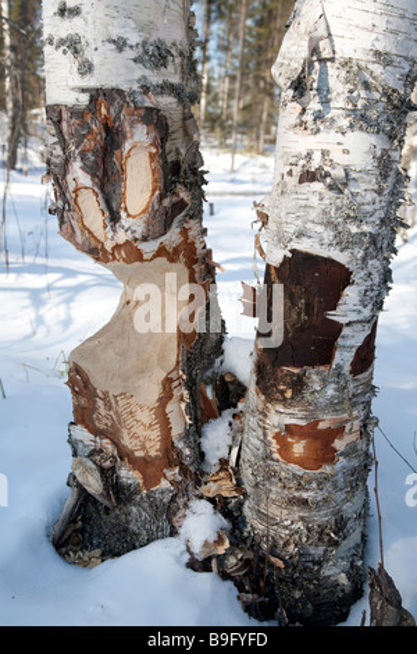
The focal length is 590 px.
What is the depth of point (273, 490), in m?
1.175
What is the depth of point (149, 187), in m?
1.105
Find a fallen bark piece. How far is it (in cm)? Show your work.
Position in the image: (221, 484)
Edges: (200, 489), (243, 489)
Apparent size = 243 − 200 = 43 px
Real size ≈ 9.2 cm
Distance = focal length × real size ÷ apparent size = 590 × 9.2 ÷ 43 = 126.2 cm
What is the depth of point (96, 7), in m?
1.034
